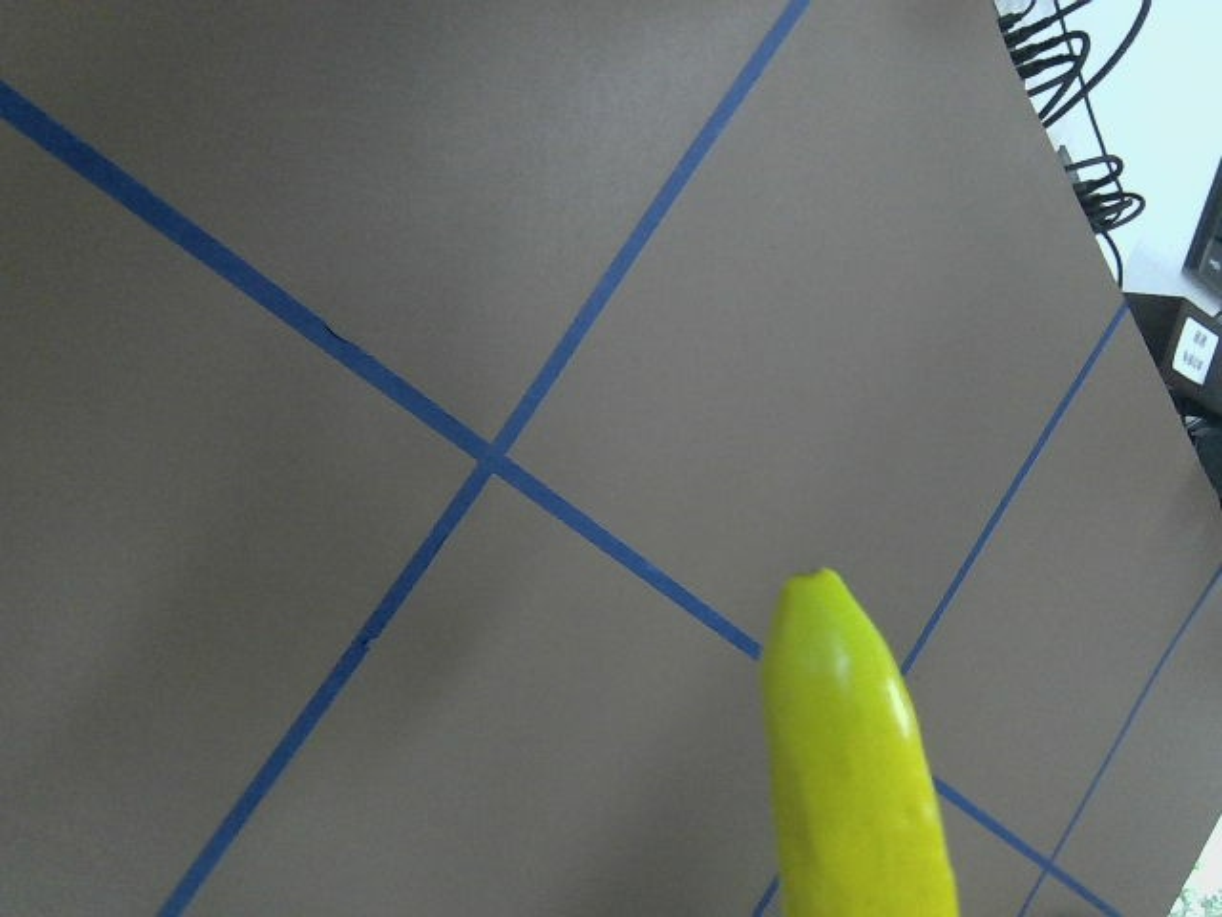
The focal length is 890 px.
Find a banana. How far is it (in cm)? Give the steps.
Pixel: (854, 803)
Endpoints: (770, 754), (920, 740)
Apparent size = √((920 - 770)² + (754 - 740)²) = 151 px
Physical size ≈ 3.4 cm
Distance from the camera = focal length · physical size / apparent size = 890 · 3.4 / 151 = 20.0 cm
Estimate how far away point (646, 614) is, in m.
0.511
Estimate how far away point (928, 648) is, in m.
0.678
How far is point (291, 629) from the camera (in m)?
0.396
